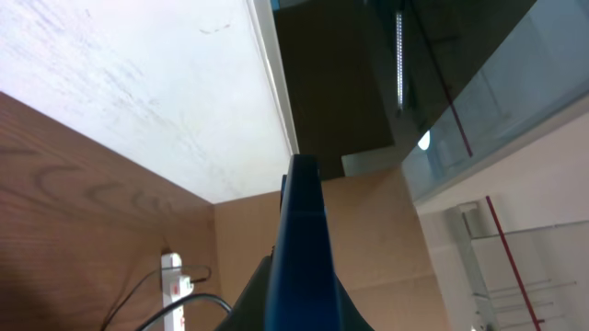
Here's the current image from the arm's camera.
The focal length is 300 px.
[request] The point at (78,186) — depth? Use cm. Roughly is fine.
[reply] 51 centimeters.
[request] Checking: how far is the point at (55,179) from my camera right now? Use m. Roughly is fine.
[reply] 0.46 meters.
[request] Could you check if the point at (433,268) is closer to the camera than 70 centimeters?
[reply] No.
